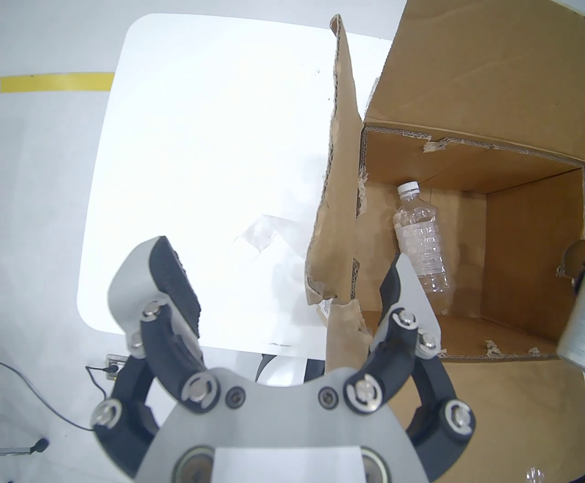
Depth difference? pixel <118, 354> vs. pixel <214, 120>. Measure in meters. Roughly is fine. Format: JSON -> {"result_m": 0.57}
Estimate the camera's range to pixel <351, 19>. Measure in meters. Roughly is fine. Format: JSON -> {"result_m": 1.01}
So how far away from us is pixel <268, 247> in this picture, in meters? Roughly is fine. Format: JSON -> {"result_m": 0.37}
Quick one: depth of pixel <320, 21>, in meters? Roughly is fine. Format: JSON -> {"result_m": 1.00}
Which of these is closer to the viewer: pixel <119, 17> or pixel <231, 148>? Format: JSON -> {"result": "pixel <231, 148>"}
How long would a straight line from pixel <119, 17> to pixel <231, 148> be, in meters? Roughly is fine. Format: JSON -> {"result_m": 1.34}
